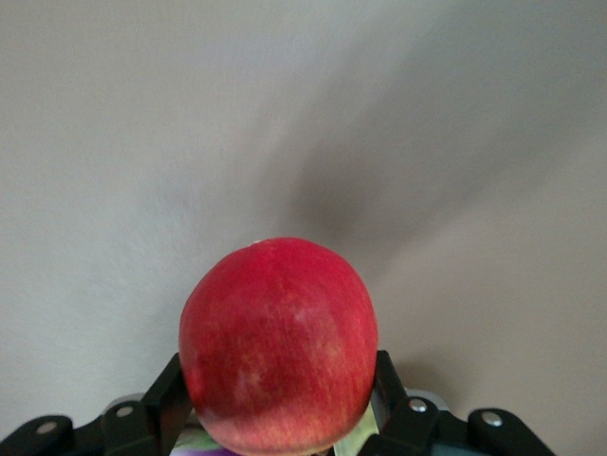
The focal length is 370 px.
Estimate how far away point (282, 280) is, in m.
0.12
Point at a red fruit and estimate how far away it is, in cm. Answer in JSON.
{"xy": [279, 325], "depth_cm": 11.3}
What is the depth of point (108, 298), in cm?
23.6
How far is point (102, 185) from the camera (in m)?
0.21
